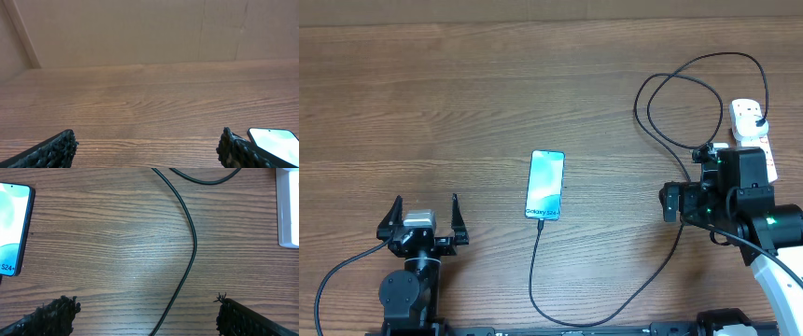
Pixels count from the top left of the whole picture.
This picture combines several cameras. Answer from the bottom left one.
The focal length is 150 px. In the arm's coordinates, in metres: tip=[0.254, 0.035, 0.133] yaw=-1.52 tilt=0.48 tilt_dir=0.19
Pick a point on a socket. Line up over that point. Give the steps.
Socket: pixel (289, 210)
Spot straight below the gripper: (155, 278)
Gap right in the picture ≈ 0.181 m
Gap up in the picture ≈ 0.097 m
Picture right, in the arm's axes = (cos(yaw), sin(yaw)) = (cos(-1.52), sin(-1.52)) = (0.051, -0.999)
Picture up, in the arm's axes = (-sin(yaw), cos(yaw)) = (0.999, 0.051)
Move = gap right × picture right + gap up × picture up = 0.181 × (0.051, -0.999) + 0.097 × (0.999, 0.051) = (0.106, -0.176) m
Target = tip + move = (0.254, 0.035) + (0.106, -0.176) = (0.360, -0.141) m
Length of the move = √(0.106² + (-0.176)²) = 0.205 m
Already lined up (within 0.02 m)? 0.205 ≥ 0.02, so no
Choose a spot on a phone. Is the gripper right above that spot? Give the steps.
Phone: pixel (11, 224)
Spot straight below the gripper: (155, 278)
Gap right in the picture ≈ -0.245 m
Gap up in the picture ≈ 0.087 m
Picture right, in the arm's axes = (cos(yaw), sin(yaw)) = (cos(-1.52), sin(-1.52)) = (0.051, -0.999)
Picture up, in the arm's axes = (-sin(yaw), cos(yaw)) = (0.999, 0.051)
Move = gap right × picture right + gap up × picture up = -0.245 × (0.051, -0.999) + 0.087 × (0.999, 0.051) = (0.074, 0.249) m
Target = tip + move = (0.254, 0.035) + (0.074, 0.249) = (0.328, 0.284) m
Length of the move = √(0.074² + 0.249²) = 0.260 m
Lined up (within 0.02 m)? 0.260 ≥ 0.02, so no
